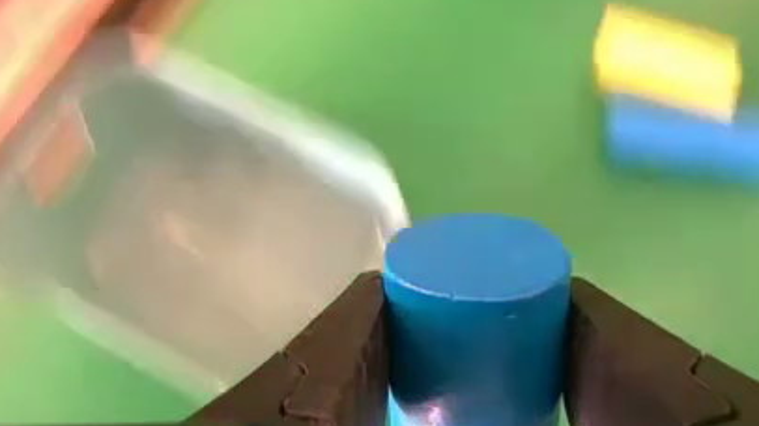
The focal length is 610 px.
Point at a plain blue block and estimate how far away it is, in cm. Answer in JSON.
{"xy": [664, 141], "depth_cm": 27.1}
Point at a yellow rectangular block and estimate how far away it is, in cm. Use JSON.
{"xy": [668, 62], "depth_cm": 27.8}
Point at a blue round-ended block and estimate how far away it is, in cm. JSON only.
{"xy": [477, 266], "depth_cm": 8.9}
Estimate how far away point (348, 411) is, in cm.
6.6
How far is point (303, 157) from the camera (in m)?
0.284
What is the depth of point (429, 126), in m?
0.287
